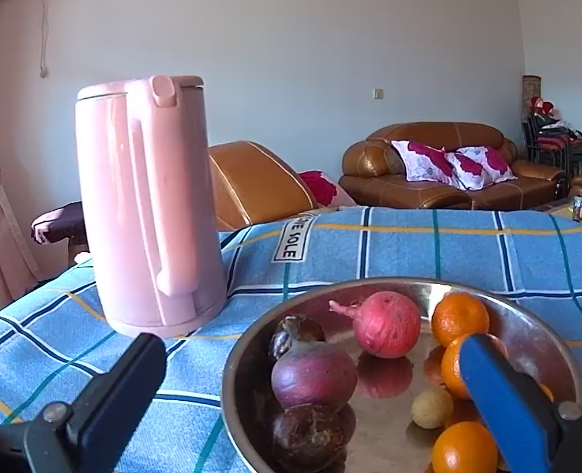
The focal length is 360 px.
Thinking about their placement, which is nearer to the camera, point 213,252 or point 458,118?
point 213,252

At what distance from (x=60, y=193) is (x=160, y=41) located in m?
1.188

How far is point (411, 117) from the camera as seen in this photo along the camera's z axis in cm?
290.9

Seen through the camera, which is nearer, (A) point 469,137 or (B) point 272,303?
(B) point 272,303

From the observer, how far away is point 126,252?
0.275m

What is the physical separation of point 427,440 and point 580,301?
0.822ft

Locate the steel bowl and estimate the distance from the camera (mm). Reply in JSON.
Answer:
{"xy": [546, 349], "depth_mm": 195}

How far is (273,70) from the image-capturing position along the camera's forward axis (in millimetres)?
2345

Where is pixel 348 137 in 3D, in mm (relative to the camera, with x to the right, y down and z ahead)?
(452, -791, 2714)

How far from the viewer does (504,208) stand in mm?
2242

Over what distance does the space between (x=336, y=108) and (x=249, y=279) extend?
2501 mm

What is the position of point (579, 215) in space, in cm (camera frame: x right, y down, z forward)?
(149.2, -10.8, 137.9)

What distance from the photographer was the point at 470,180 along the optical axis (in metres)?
2.321

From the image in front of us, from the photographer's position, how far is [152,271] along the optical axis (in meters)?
0.276

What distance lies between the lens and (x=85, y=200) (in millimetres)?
273

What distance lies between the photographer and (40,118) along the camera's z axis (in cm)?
176.9

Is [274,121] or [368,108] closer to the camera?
[274,121]

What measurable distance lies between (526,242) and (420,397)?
251mm
